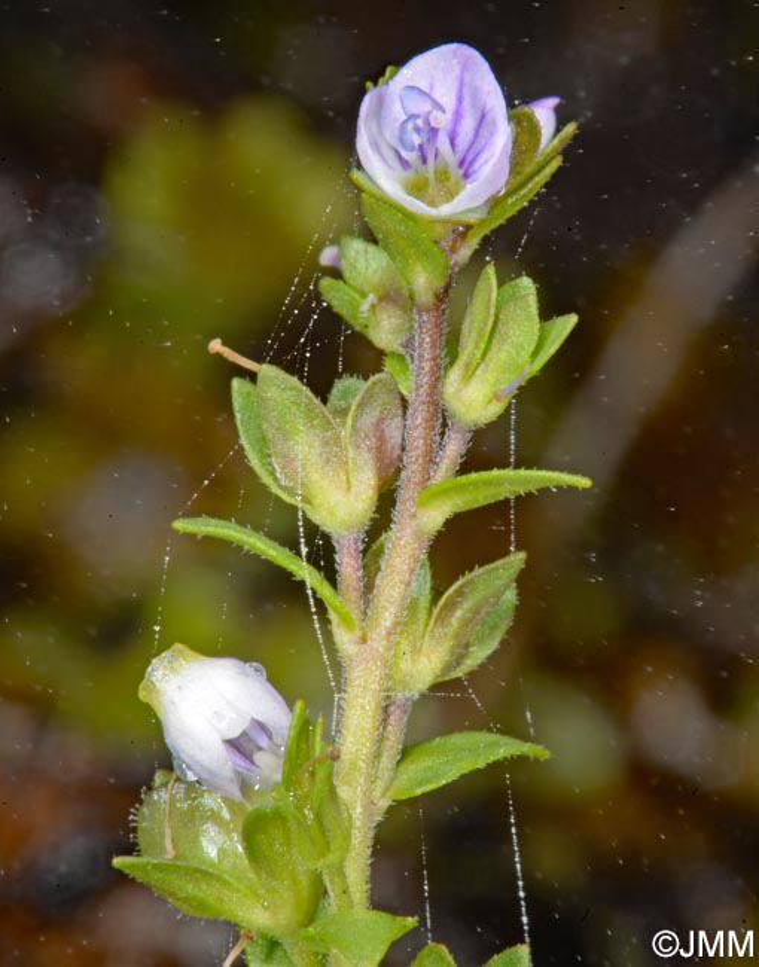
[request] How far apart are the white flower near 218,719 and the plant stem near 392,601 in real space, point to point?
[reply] That's roughly 0.6 cm.
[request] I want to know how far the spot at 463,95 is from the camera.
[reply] About 6.0 cm from the camera.
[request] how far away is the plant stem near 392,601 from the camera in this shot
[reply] It's roughly 6.1 cm from the lens.
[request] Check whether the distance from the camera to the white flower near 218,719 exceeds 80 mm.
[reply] No.
